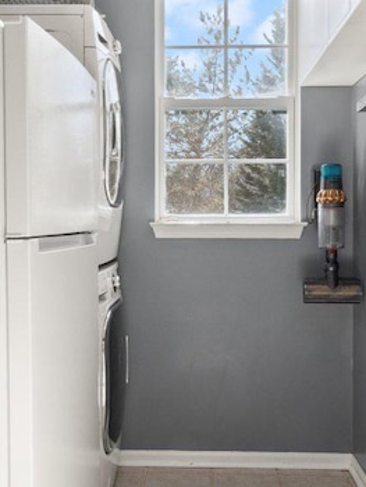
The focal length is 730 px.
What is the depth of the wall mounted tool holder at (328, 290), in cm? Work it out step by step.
Endpoints: (302, 291), (363, 291)
True span ~ 26.8 cm
Span in pixels = 363 - 302 = 61 px
Depth = focal length * true span / span in pixels = 730 * 26.8 / 61 = 320.7 cm
